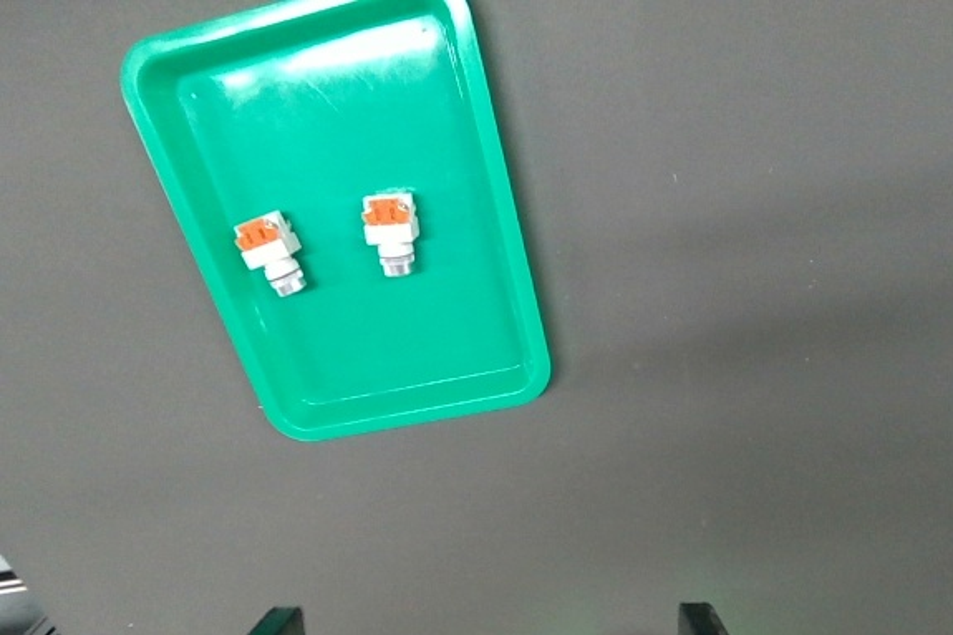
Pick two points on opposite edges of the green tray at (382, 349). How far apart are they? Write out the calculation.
Real span ≈ 26.0 cm
Edge pixels: (193, 251), (510, 177)
Span in pixels = sqrt((510 - 193)^2 + (251 - 177)^2) = 326 px
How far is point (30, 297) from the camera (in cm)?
56.4
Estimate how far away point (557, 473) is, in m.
0.621
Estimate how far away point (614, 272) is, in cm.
53.1
